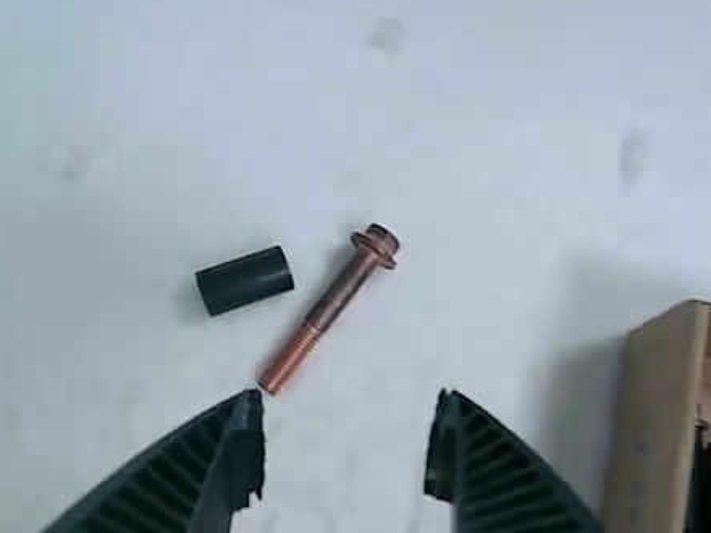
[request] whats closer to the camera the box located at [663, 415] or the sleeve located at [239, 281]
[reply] box
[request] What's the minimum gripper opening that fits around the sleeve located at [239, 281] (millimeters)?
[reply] 17
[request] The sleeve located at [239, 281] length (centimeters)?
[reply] 3.4
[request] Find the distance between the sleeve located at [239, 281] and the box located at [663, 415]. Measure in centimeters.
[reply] 14.8
